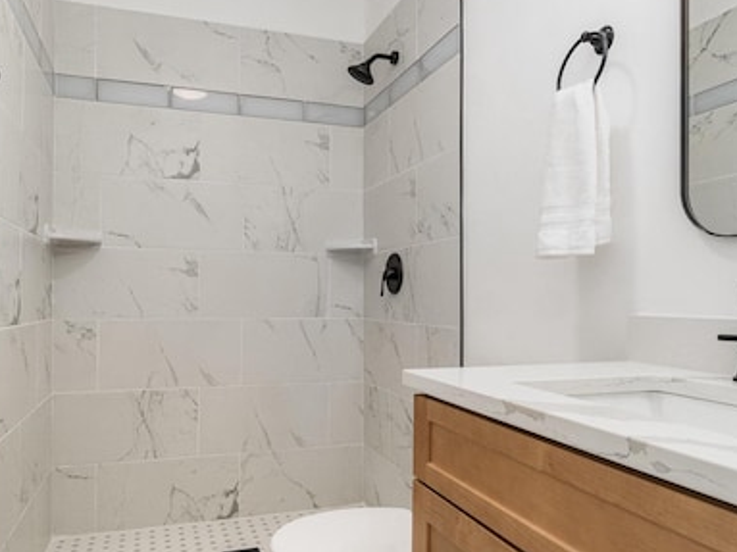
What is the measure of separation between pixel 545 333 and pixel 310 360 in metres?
1.35

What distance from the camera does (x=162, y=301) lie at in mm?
2393

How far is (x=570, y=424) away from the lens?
69 centimetres

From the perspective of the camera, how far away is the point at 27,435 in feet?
6.07

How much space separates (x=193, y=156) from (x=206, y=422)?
1.16 metres

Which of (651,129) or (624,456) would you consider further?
(651,129)

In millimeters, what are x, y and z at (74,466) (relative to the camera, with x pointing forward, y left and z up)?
(2256, 1206, -779)

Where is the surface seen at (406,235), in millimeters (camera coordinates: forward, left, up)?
(2267, -149, 160)

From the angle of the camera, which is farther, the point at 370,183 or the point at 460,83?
the point at 370,183

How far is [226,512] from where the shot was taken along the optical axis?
245 centimetres

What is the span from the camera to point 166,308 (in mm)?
2398

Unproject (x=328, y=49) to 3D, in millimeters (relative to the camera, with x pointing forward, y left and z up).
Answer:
(2683, 196, 1068)

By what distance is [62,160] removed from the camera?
2265mm

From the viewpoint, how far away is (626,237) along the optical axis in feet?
4.13

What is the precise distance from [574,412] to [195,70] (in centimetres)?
228

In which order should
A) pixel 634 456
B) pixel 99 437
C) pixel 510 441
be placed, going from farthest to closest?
pixel 99 437, pixel 510 441, pixel 634 456

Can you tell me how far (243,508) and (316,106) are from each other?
1860 mm

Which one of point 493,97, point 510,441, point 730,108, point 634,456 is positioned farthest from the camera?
point 493,97

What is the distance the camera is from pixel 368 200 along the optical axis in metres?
2.67

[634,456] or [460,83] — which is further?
[460,83]

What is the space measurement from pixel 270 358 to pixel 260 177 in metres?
0.82

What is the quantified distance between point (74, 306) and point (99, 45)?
109cm

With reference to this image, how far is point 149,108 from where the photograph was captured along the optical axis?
7.84 ft
